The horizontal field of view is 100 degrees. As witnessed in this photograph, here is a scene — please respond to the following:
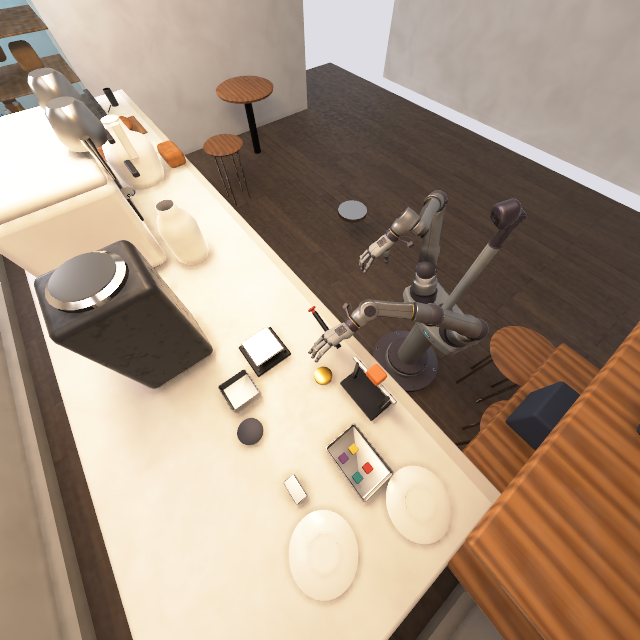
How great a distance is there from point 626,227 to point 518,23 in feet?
9.456

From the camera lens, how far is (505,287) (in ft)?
8.708

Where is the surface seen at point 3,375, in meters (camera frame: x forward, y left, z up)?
(2.106, 2.511, -0.440)

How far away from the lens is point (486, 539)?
549 mm

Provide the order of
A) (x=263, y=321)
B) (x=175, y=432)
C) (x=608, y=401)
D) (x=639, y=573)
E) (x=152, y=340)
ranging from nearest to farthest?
1. (x=639, y=573)
2. (x=608, y=401)
3. (x=152, y=340)
4. (x=175, y=432)
5. (x=263, y=321)

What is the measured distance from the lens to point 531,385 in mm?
1155

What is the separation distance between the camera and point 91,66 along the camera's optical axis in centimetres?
276.9

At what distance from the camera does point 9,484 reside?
1.660 m

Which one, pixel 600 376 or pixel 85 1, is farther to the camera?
pixel 85 1

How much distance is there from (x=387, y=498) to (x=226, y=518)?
571mm

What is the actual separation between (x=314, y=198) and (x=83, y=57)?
105.36 inches

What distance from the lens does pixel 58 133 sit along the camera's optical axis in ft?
3.418

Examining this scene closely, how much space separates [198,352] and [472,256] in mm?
2884

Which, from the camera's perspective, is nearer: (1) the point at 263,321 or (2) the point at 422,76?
(1) the point at 263,321

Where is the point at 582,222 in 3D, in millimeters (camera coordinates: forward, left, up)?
(3101, -3067, 1139)

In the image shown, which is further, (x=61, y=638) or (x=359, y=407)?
(x=61, y=638)

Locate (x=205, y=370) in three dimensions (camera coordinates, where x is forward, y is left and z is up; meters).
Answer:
(1.195, 0.516, -0.227)

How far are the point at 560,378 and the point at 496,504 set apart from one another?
90.0 cm

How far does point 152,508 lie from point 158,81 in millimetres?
4355

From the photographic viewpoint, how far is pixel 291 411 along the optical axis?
1.105 metres

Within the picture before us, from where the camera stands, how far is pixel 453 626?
1.442m

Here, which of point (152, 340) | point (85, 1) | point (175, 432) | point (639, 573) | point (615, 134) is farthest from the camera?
point (615, 134)

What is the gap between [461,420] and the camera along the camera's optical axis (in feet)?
6.703
